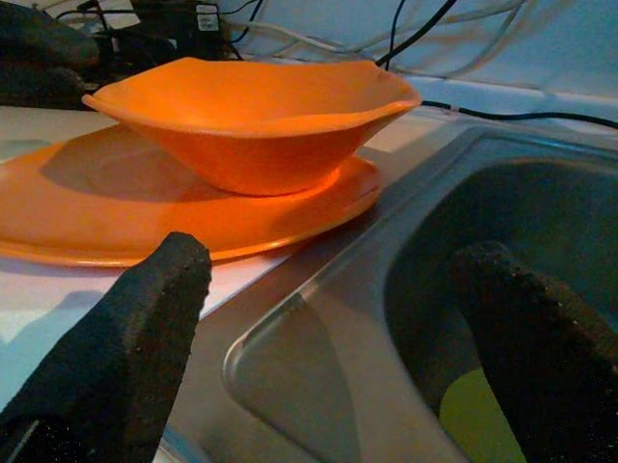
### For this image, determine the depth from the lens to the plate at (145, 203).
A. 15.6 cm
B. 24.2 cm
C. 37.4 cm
B.

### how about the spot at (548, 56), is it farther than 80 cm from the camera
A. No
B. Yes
A.

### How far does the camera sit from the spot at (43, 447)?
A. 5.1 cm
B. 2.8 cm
A.

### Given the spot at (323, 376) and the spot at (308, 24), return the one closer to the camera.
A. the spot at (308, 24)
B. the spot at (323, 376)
B.

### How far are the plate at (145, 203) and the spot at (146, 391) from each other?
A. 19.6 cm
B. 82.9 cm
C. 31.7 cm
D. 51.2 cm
A.

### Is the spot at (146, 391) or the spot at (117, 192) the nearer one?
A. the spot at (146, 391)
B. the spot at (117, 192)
A.

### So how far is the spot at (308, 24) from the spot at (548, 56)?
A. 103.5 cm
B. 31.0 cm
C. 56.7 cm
B.

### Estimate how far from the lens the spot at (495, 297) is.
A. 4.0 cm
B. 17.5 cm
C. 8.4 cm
C.

